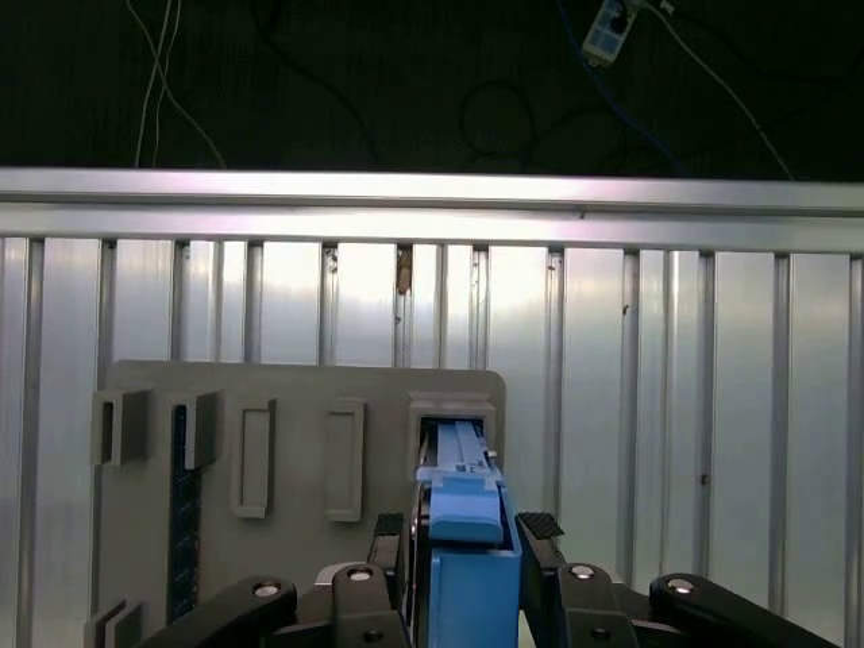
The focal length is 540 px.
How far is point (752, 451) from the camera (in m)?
0.277
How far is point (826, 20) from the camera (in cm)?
109.7
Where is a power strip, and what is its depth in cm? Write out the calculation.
Location: (616, 26)
Edges: (594, 23), (626, 38)
Apparent size = √((626 − 594)² + (38 − 23)²) = 35 px
Real size ≈ 7.3 cm
Depth = focal length × real size / apparent size = 540 × 7.3 / 35 = 112.6 cm
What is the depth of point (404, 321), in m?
0.285
